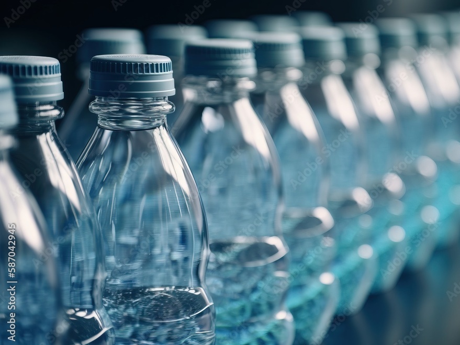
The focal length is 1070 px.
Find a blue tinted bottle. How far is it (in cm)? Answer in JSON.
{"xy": [80, 105], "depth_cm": 56.2}
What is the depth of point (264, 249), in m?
0.539
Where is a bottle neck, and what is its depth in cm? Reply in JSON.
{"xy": [131, 112], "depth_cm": 44.0}
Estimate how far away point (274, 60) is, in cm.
53.9
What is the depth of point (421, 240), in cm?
70.9
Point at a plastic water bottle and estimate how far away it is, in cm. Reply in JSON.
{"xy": [340, 159], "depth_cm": 64.1}
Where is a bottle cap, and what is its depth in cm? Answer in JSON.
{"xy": [131, 76], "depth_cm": 42.2}
